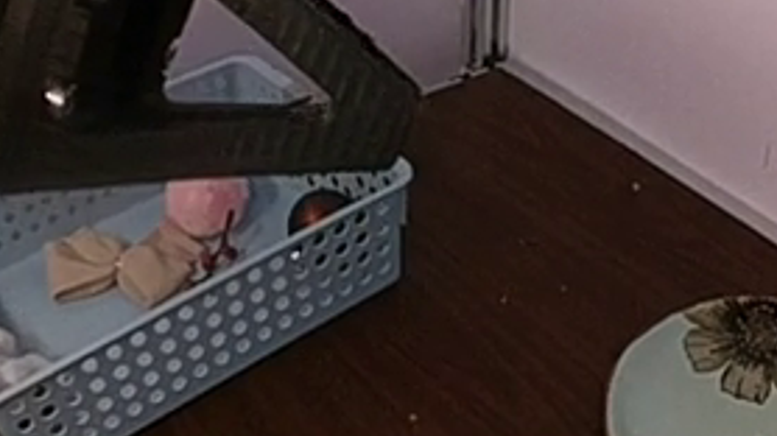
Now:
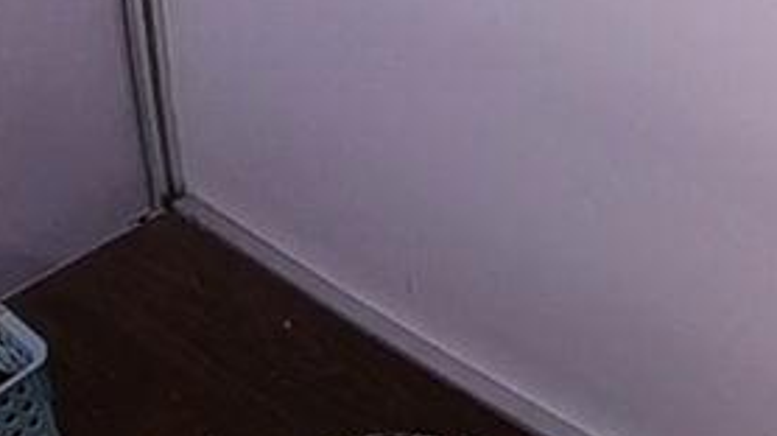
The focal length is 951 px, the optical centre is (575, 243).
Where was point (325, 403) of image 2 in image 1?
[682, 266]
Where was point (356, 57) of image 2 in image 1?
out of view
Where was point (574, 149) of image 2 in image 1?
out of view
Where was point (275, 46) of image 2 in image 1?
out of view
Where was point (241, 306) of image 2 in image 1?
[585, 164]
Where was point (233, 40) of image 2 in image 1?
out of view
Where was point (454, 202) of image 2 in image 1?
out of view
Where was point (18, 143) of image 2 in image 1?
out of view
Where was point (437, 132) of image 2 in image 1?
out of view
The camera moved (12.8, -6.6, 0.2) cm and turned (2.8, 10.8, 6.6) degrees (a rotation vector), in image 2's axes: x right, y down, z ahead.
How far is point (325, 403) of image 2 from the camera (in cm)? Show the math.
Match in image 1: (682, 266)
Lens distortion: too large to triangulate
Depth ≈ 63.8 cm
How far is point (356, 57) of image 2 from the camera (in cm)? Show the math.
Match in image 1: out of view, so can't triangulate
Depth ≈ 63.5 cm
